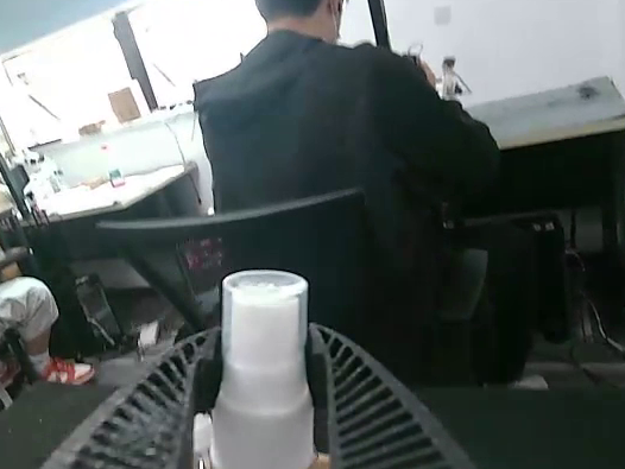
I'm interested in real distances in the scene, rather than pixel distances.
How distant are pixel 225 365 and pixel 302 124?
0.629 meters

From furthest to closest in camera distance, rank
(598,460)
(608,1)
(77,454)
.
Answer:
1. (608,1)
2. (598,460)
3. (77,454)

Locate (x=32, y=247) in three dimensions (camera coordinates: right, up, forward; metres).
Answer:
(-1.108, -0.052, 2.108)

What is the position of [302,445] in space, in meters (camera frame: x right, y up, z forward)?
(-0.002, -0.051, 0.131)

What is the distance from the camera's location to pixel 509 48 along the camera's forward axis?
1.654 meters

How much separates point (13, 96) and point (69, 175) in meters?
0.469

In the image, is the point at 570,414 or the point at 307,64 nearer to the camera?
the point at 570,414

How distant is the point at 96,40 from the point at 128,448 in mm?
2540

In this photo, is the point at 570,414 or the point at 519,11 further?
the point at 519,11

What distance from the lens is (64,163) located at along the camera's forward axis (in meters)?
2.576

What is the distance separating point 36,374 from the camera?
1.896 meters

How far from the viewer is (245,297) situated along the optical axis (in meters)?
0.122

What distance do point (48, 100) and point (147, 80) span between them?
0.602 meters

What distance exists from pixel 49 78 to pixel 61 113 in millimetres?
161

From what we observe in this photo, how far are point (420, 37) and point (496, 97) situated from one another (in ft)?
1.006

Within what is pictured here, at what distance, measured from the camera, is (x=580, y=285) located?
1658 millimetres

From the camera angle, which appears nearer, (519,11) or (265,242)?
(265,242)

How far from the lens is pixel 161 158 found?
2390mm

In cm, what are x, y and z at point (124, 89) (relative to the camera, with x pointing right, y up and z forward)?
(-82.1, 63.2, 234.5)

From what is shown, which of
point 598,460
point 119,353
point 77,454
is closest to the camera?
point 77,454

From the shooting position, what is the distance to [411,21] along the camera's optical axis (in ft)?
5.721

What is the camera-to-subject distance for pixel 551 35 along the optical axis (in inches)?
62.37

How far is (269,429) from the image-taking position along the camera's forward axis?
0.126 metres
